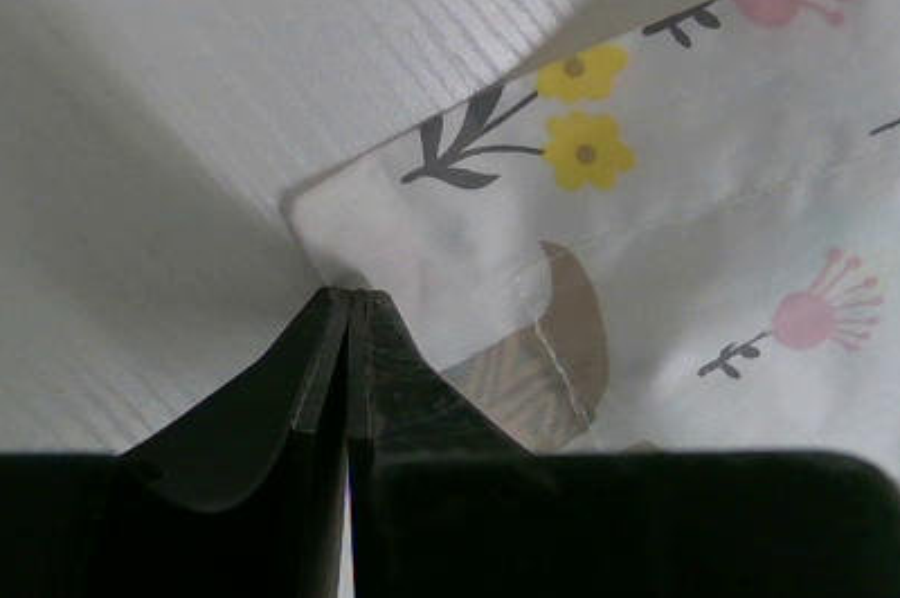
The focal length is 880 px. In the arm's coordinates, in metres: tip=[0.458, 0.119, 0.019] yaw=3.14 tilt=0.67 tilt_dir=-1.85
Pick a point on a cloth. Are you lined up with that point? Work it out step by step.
Cloth: pixel (788, 216)
Going straight down, the gripper lands at: (344, 297)
Gap right in the picture ≈ 0.069 m
Gap up in the picture ≈ 0.015 m
Picture right, in the arm's axes = (cos(yaw), sin(yaw)) = (cos(3.14), sin(3.14)) = (-1.000, 0.002)
Picture up, in the arm's axes = (-sin(yaw), cos(yaw)) = (-0.002, -1.000)
Move = gap right · picture right + gap up · picture up = 0.069 · (-1.000, 0.002) + 0.015 · (-0.002, -1.000) = (-0.069, -0.015) m
New position = tip + move = (0.458, 0.119) + (-0.069, -0.015) = (0.389, 0.104) m
Length of the move = √((-0.069)² + (-0.015)²) = 0.071 m
Lined up (within 0.02 m)? 0.071 ≥ 0.02, so no
